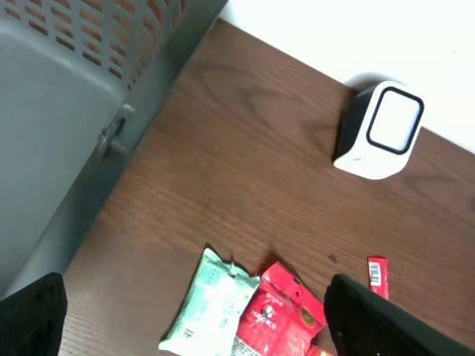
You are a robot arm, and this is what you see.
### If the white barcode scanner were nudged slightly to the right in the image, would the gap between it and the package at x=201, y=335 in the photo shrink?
no

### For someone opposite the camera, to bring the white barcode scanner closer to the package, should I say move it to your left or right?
right

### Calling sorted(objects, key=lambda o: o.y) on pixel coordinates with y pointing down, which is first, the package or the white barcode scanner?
the white barcode scanner

